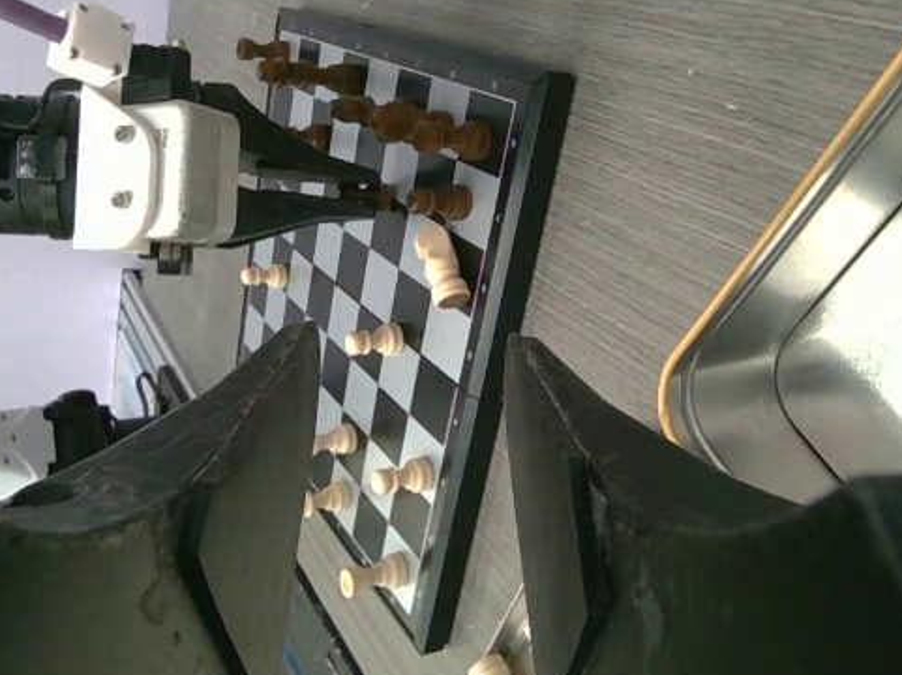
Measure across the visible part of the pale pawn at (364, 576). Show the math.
True size ≈ 3.5 cm
Edge pixels: (340, 582), (408, 568)
Size in the image = sqrt((408 - 340)^2 + (582 - 568)^2) = 69 px
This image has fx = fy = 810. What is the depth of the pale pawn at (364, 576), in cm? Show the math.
Distance from the camera = focal length * true size / size in the image = 810 * 3.5 / 69 = 41.1 cm
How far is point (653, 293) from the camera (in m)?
0.291
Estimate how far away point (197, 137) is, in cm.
24.6
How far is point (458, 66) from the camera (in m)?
0.361
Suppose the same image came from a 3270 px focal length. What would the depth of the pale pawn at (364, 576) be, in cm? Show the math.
Distance from the camera = focal length * true size / size in the image = 3270 * 3.5 / 69 = 165.9 cm
